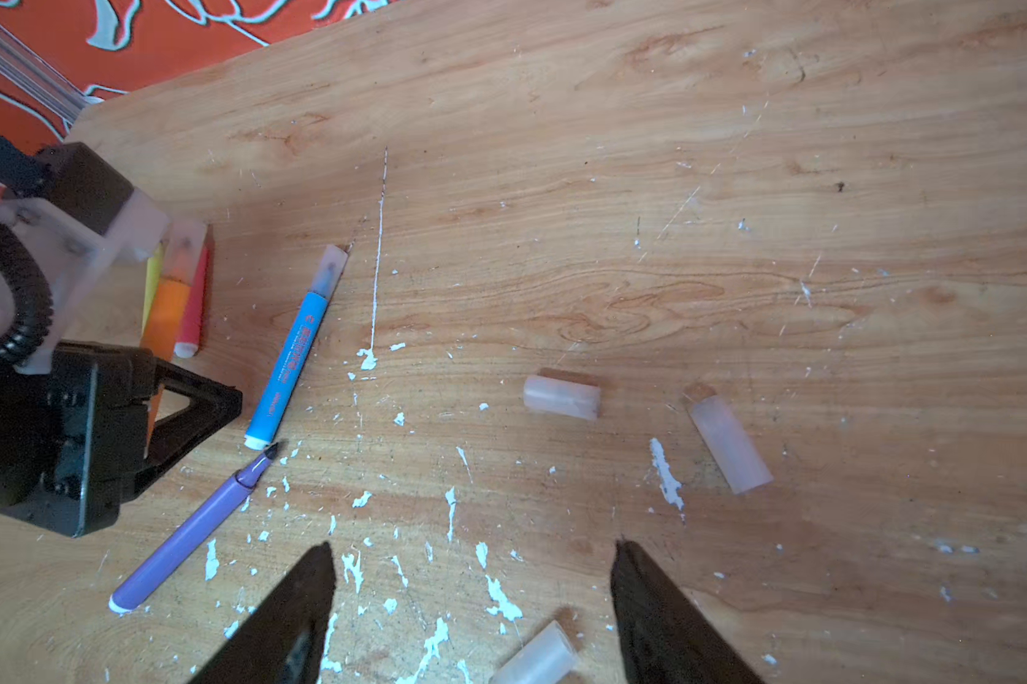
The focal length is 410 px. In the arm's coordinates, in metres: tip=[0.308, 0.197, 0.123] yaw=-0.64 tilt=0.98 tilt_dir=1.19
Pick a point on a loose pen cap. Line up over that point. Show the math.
Loose pen cap: pixel (532, 674)
Where the gripper would land: (556, 556)
Gap right in the picture: about -0.011 m
Gap up in the picture: about -0.038 m
Picture right, in the arm's axes = (cos(yaw), sin(yaw)) = (cos(-0.64), sin(-0.64)) = (0.802, -0.597)
Picture up, in the arm's axes = (-sin(yaw), cos(yaw)) = (0.597, 0.802)
Move = gap right * picture right + gap up * picture up = -0.011 * (0.802, -0.597) + (-0.038) * (0.597, 0.802) = (-0.032, -0.024) m
New position = tip + move = (0.308, 0.197) + (-0.032, -0.024) = (0.276, 0.173) m
Length of the move = sqrt((-0.032)^2 + (-0.024)^2) = 0.040 m
Lined up already (within 0.02 m)? 0.040 >= 0.02, so no
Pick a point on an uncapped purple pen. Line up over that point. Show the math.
Uncapped purple pen: pixel (186, 533)
Where the gripper would land: (556, 556)
Gap right in the picture: about -0.213 m
Gap up in the picture: about 0.013 m
Picture right, in the arm's axes = (cos(yaw), sin(yaw)) = (cos(-0.64), sin(-0.64)) = (0.802, -0.597)
Picture up, in the arm's axes = (-sin(yaw), cos(yaw)) = (0.597, 0.802)
Move = gap right * picture right + gap up * picture up = -0.213 * (0.802, -0.597) + 0.013 * (0.597, 0.802) = (-0.163, 0.138) m
New position = tip + move = (0.308, 0.197) + (-0.163, 0.138) = (0.145, 0.335) m
Length of the move = sqrt((-0.163)^2 + 0.138^2) = 0.214 m
Lined up already (within 0.02 m)? 0.214 >= 0.02, so no
